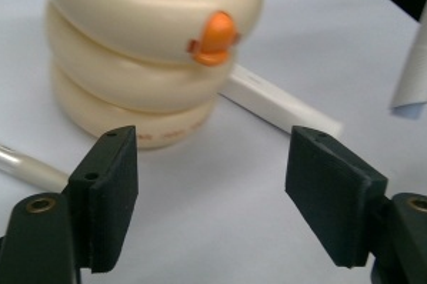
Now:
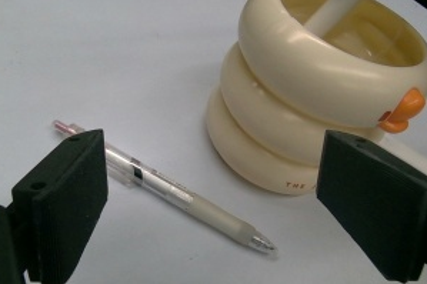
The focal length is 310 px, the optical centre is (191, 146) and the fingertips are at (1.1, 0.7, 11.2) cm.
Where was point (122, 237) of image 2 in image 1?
out of view
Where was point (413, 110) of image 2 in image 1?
[224, 37]
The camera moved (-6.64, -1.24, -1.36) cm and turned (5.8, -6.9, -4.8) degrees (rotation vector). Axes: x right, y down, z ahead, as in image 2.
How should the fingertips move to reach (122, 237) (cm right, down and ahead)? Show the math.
In image 1: out of view, so can't triangulate
Depth ≈ 15.8 cm
Right of the camera = (x − centre x) × depth ÷ focal length = (122 − 191) × 15.8 ÷ 310 = -3.5 cm
Down from the camera = (y − centre y) × depth ÷ focal length = (237 − 146) × 15.8 ÷ 310 = 4.6 cm
Offset = (right, down, depth) − fingertips = (-3.5, 4.6, 15.8) − (1.1, 0.7, 11.2) = (-4.6, 3.9, 4.6) cm
Would the fingertips close on that exact spot? no
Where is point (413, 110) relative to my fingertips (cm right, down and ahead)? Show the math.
In image 1: (224, 37)
Lens distortion: small
With the camera's turn undone = (224, 37) rotated by (-5.8, 6.9, 4.8) degrees = (269, 74)
Shift in x = 269 − 413 = -144 px
Pixels from centre = 269 − 191 = 78 px
Depth = (focal length × move right − pixels from centre × move ahead) ÷ shift = (310 × (-6.64) − 78 × (-1.36)) ÷ (-144) = (-2058.4 − (-106.08)) ÷ (-144) = -1952.32 ÷ (-144) = 13.6 cm
Right of the camera = (x − centre x) × depth ÷ focal length = (413 − 191) × 13.6 ÷ 310 = 9.7 cm
Down from the camera = (y − centre y) × depth ÷ focal length = (110 − 146) × 13.6 ÷ 310 = -1.6 cm
Offset = (right, down, depth) − fingertips = (9.7, -1.6, 13.6) − (1.1, 0.7, 11.2) = (8.6, -2.3, 2.4) cm
Would the fingertips close on that exact spot? no
